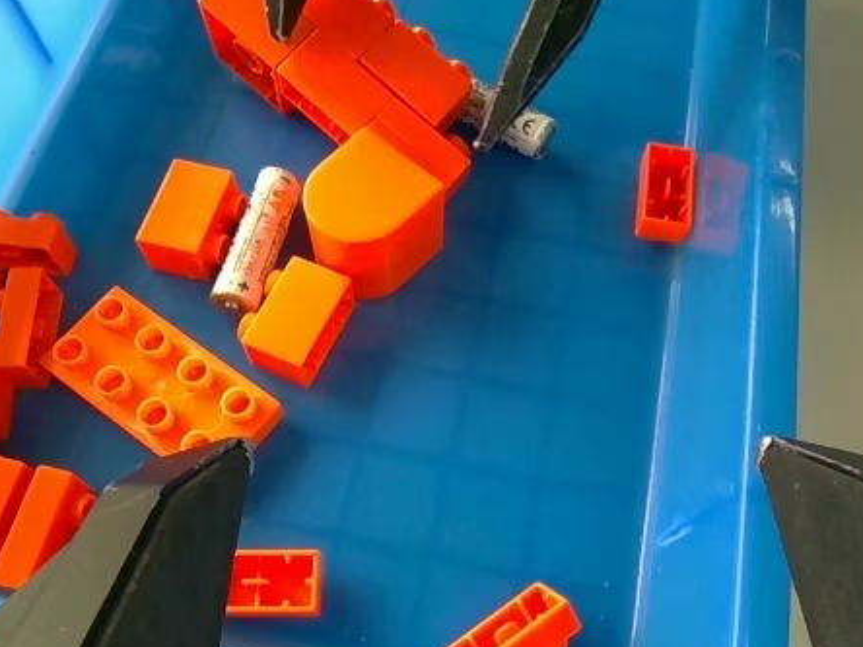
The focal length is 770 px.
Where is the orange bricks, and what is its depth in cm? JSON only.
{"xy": [158, 372], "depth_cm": 19.6}
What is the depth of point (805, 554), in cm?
9.0
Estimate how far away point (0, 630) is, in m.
0.063
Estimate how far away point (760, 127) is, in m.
0.177
